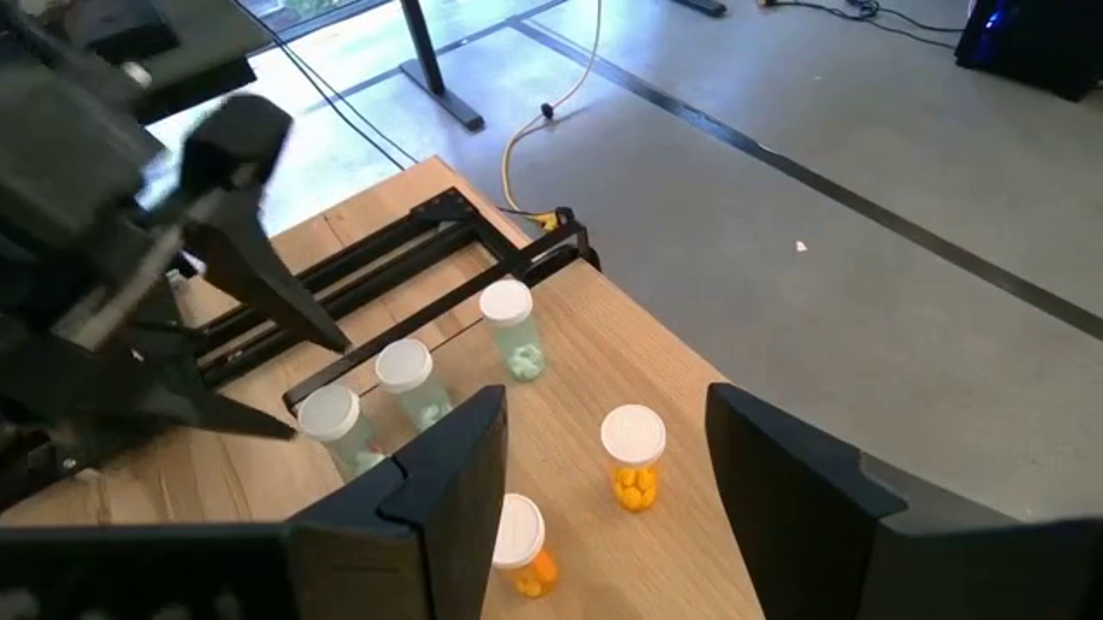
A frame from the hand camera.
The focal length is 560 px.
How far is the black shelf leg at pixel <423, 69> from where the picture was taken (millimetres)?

Close to 2559 mm.

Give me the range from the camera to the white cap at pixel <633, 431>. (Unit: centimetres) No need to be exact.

Maybe 23 cm.

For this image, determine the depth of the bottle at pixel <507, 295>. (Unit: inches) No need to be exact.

Close to 11 in.

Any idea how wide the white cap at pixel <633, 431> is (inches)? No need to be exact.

Something like 1 in.

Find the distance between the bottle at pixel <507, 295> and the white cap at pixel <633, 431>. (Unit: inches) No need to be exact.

~4 in

